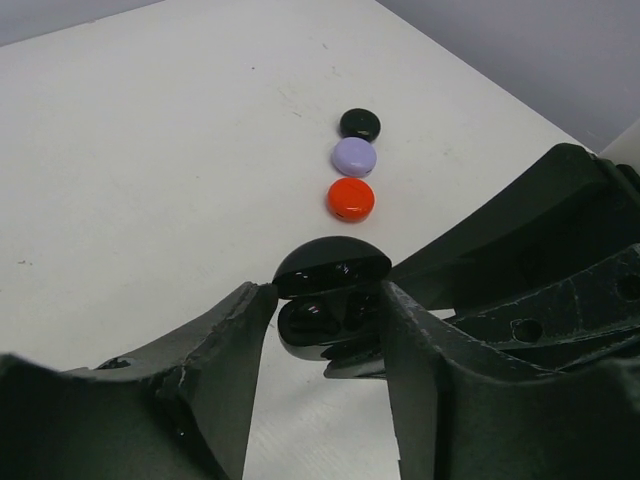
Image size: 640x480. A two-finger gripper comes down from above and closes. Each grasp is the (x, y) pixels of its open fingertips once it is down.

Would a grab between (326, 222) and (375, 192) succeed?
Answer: Yes

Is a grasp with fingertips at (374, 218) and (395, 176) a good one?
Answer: No

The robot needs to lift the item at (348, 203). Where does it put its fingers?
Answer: [[317, 193], [380, 214]]

